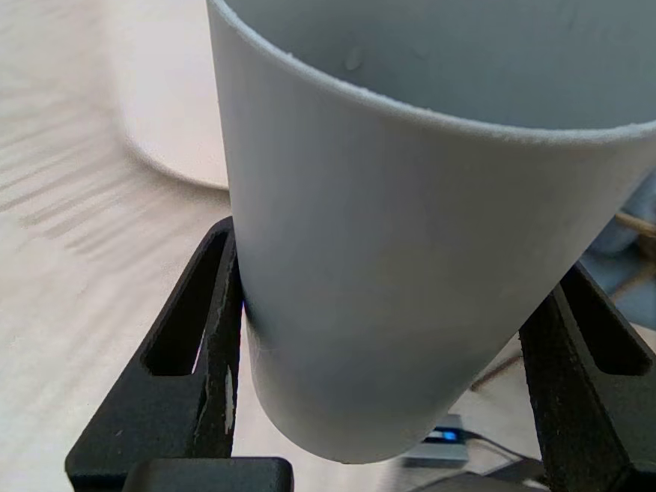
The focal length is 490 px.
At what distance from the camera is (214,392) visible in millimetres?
88

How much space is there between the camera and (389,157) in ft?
0.185

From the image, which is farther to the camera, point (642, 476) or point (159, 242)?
point (159, 242)

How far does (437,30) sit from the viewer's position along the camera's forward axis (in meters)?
0.113

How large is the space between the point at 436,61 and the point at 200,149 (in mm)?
258

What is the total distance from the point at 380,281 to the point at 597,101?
54mm

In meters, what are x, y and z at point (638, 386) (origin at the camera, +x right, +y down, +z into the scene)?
(0.051, 0.023, 0.079)

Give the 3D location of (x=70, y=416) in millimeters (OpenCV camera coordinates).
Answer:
(-133, 88, 251)

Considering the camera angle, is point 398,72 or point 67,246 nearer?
point 398,72

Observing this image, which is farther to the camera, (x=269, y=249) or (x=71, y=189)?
(x=71, y=189)

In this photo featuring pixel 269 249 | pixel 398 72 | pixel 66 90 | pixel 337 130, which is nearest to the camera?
pixel 337 130

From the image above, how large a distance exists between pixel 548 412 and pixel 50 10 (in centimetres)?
69.6

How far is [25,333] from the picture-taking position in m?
0.282

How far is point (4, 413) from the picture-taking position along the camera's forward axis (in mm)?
248

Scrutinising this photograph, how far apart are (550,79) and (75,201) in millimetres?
355

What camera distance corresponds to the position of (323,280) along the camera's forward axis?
8.0cm

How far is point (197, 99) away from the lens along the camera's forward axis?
31.7cm

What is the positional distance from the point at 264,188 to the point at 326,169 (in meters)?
0.015

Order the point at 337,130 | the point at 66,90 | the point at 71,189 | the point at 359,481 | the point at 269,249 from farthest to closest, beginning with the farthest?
the point at 66,90
the point at 71,189
the point at 359,481
the point at 269,249
the point at 337,130

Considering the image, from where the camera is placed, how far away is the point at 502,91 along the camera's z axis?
4.33 inches

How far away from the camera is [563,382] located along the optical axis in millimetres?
88

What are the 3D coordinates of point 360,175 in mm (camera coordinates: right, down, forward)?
(4, -9, 60)

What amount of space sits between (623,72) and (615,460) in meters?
0.064
